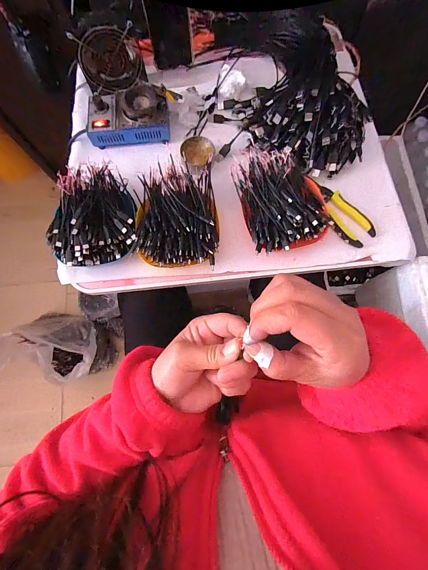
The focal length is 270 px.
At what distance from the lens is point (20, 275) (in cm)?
119.7

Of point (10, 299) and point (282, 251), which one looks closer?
point (282, 251)

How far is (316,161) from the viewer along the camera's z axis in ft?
1.558

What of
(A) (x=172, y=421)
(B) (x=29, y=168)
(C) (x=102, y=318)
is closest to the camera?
(A) (x=172, y=421)

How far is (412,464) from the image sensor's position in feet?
0.664

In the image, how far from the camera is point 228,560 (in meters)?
0.179

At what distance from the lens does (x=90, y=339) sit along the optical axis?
82.7cm

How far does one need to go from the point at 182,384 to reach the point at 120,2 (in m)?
0.709

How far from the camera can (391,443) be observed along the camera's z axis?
226 mm

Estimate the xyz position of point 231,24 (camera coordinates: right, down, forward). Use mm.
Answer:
(37, -546, 565)

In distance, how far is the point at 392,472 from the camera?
7.85 inches

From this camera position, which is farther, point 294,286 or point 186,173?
point 186,173

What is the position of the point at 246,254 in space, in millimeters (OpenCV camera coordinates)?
(56, -52, 463)

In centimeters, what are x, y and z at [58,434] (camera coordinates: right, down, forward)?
(-16.9, 16.3, 29.4)

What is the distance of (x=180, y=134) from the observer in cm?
53.0

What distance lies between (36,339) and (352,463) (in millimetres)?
667

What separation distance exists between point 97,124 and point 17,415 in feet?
3.232

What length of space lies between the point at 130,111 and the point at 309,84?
324 mm

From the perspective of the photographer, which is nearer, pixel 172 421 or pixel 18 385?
pixel 172 421

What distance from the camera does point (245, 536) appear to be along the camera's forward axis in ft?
0.622

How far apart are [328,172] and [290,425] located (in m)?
0.433

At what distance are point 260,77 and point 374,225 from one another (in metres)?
0.378

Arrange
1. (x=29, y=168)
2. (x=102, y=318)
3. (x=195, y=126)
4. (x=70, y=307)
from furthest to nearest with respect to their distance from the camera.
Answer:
1. (x=29, y=168)
2. (x=70, y=307)
3. (x=102, y=318)
4. (x=195, y=126)
